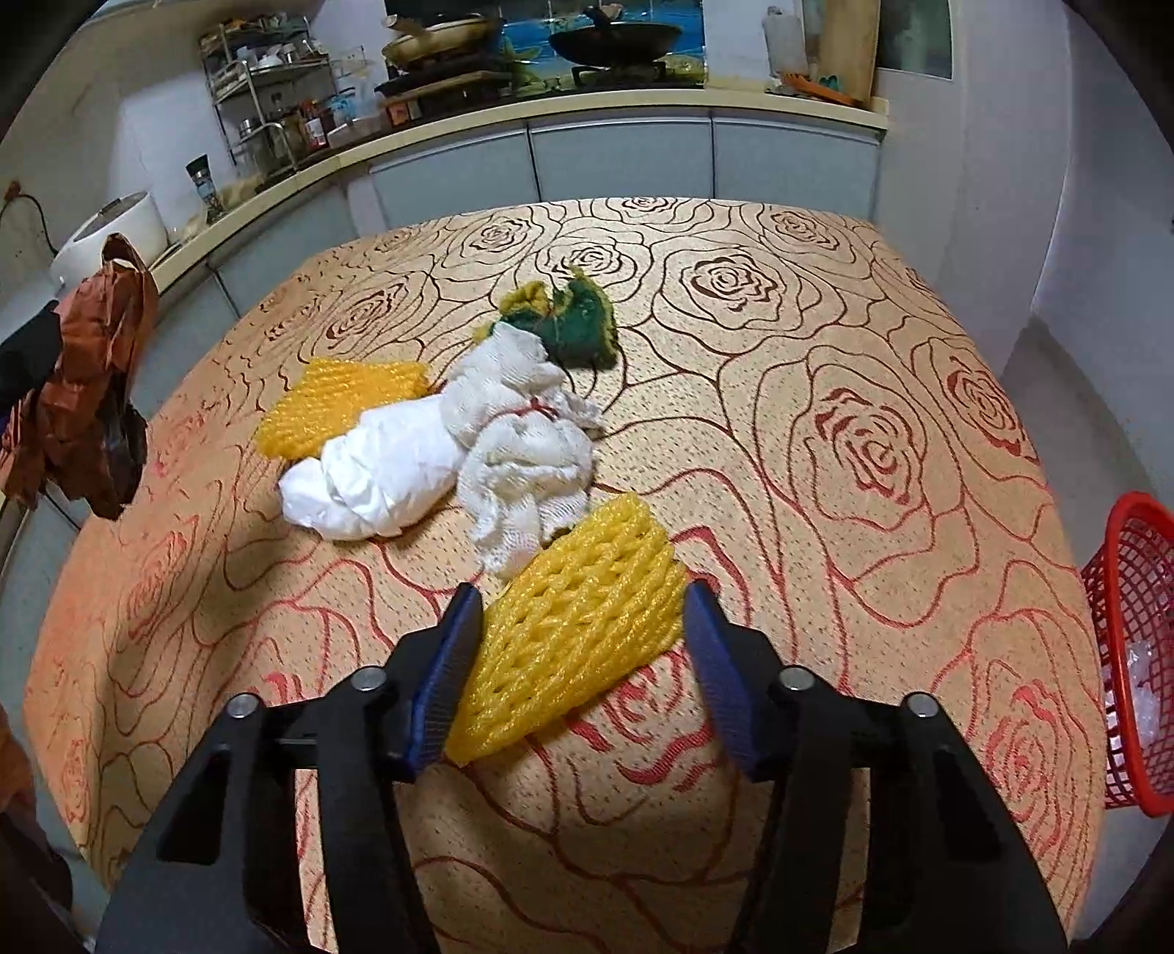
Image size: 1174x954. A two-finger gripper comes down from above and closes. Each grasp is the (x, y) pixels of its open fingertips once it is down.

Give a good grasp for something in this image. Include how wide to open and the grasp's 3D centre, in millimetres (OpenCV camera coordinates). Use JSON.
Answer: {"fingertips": [[434, 558], [635, 436]], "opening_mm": 83, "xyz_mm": [-15, 4, 153]}

